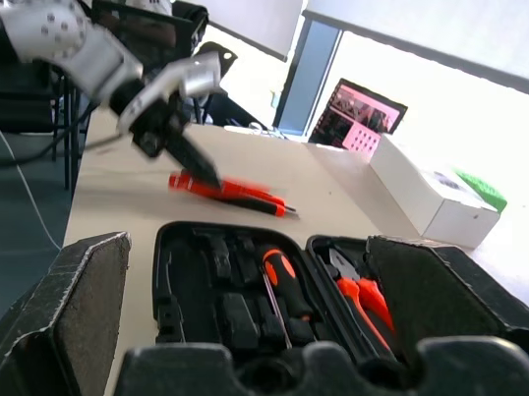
How wide does the screwdriver at 278,267 measure? (in centimetres)

2.2

camera to the screwdriver at 278,267 distance pls
(in centimetres)

34.9

